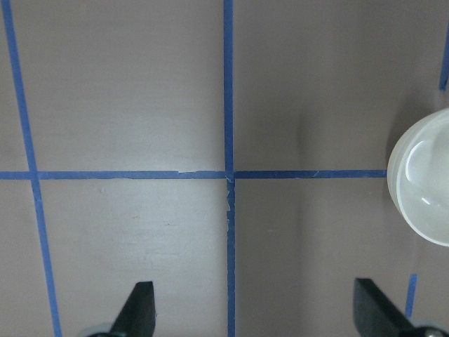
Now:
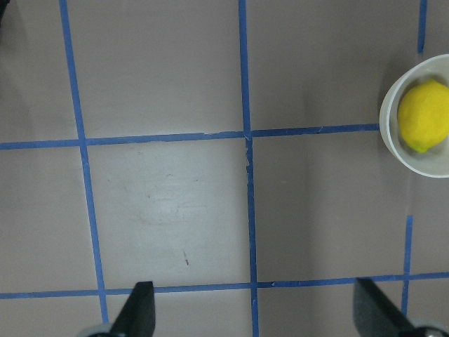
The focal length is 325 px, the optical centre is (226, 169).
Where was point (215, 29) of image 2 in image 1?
[195, 49]
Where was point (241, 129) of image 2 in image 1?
[222, 169]
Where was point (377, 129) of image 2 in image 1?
[383, 176]
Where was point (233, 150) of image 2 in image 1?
[213, 192]
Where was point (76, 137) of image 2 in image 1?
[27, 170]
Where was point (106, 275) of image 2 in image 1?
[64, 322]
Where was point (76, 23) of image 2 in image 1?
[25, 34]
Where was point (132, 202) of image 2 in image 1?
[93, 245]
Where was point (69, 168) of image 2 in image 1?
[18, 204]
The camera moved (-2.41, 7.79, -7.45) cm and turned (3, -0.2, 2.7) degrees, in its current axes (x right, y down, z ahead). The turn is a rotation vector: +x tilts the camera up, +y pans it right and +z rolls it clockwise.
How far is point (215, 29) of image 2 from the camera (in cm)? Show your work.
Same point in image 1: (195, 49)
Lens distortion: small
Corrected for the turn = (195, 49) rotated by (-3, 0.2, -2.7) degrees = (192, 70)
Shift in y = 70 - 29 = 41 px
Pixels from centre = 70 - 169 = -99 px
Depth = (focal length * move down - pixels from centre * move ahead) / shift = (325 * 7.79 - (-99) * (-7.45)) / 41 = (2531.75 - 737.55) / 41 = 1794.2 / 41 = 43.8 cm
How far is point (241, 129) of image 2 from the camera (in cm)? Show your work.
Same point in image 1: (222, 169)
Lens distortion: small
Corrected for the turn = (222, 169) rotated by (-3, 0.2, -2.7) degrees = (224, 186)
Shift in y = 186 - 129 = 57 px
Pixels from centre = 186 - 169 = 17 px
Depth = (focal length * move down - pixels from centre * move ahead) / shift = (325 * 7.79 - 17 * (-7.45)) / 57 = (2531.75 - (-126.65)) / 57 = 2658.4 / 57 = 46.6 cm
